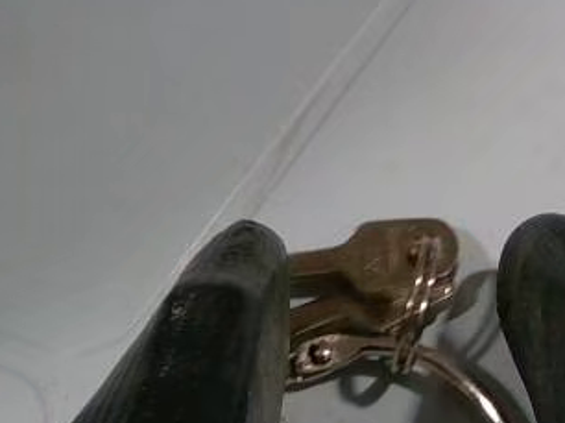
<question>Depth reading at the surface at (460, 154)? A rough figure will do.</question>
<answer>Close to 13cm.</answer>
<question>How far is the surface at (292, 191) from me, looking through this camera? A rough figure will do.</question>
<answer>It's about 13cm away.</answer>
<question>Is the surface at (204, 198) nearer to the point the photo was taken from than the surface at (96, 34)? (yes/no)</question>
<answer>Yes</answer>
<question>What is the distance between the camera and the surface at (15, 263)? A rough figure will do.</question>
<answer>Depth: 13cm.</answer>
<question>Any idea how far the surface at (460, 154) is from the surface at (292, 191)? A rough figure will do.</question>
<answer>It comes to 3cm.</answer>
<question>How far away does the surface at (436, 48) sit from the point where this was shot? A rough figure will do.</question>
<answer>About 15cm from the camera.</answer>
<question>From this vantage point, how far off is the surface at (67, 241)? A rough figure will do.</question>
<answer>Roughly 13cm from the viewpoint.</answer>
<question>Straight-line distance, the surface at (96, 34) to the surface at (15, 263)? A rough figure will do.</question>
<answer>Roughly 6cm in a straight line.</answer>
